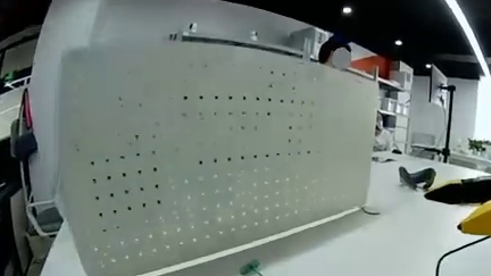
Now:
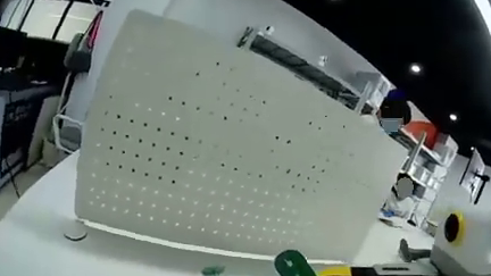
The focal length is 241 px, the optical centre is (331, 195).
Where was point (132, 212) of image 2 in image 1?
[146, 251]
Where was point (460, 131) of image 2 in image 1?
[410, 53]
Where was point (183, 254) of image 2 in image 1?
[212, 266]
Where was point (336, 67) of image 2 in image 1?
[270, 36]
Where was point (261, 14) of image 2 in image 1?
[179, 16]
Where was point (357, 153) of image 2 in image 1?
[334, 101]
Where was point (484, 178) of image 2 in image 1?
[451, 89]
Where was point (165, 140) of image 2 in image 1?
[148, 162]
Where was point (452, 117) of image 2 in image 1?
[398, 43]
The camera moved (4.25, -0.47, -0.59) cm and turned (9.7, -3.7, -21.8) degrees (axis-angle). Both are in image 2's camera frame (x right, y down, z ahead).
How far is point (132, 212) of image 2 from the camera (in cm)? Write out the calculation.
In image 1: (146, 251)
Lens distortion: too large to triangulate
Depth by eye ≈ 31.3 cm
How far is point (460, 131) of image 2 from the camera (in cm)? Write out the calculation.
In image 1: (410, 53)
Lens distortion: too large to triangulate
Depth by eye ≈ 473.5 cm
